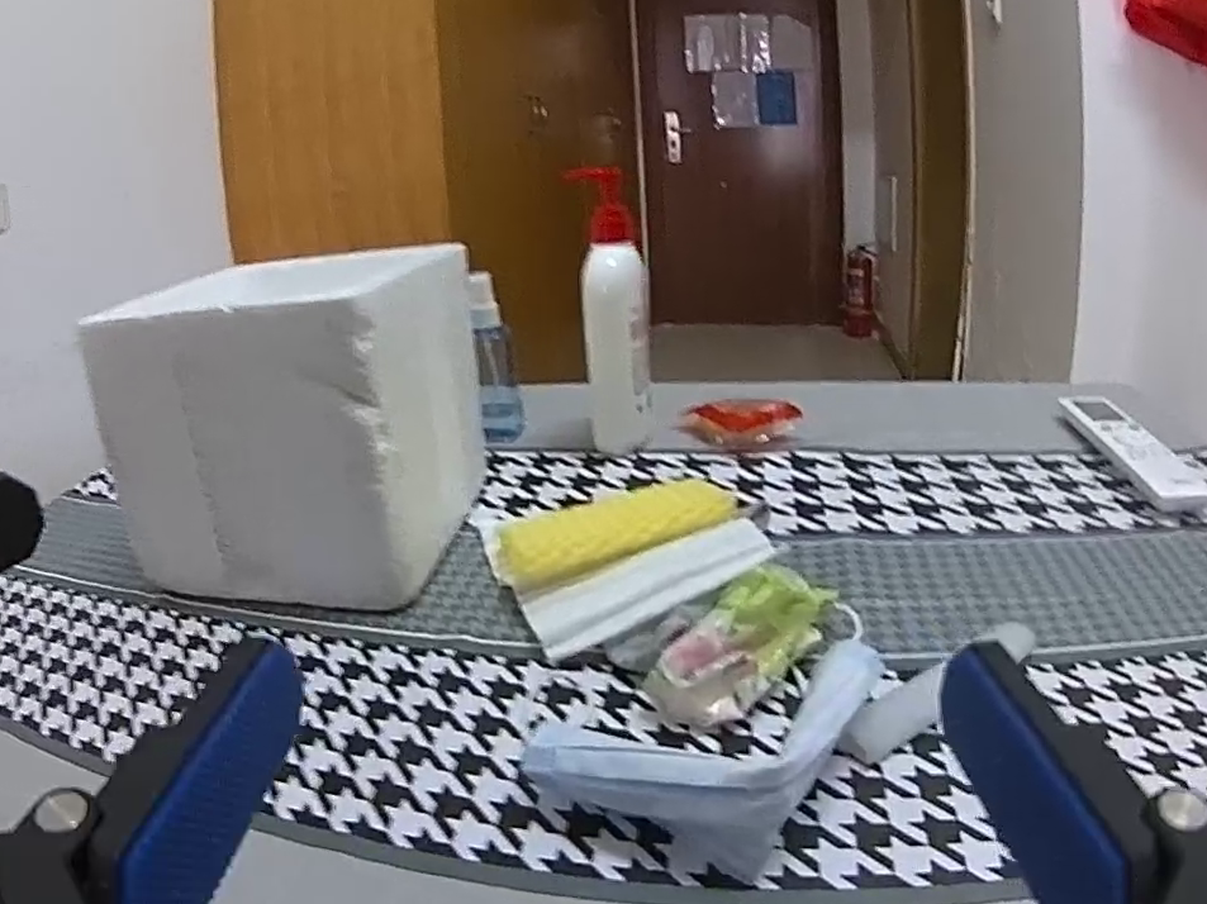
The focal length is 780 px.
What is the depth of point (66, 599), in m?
0.381
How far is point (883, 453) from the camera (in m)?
0.533
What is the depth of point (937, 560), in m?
0.391
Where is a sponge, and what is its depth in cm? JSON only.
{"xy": [543, 551], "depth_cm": 36.6}
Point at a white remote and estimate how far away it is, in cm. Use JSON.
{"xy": [1170, 481], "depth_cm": 40.9}
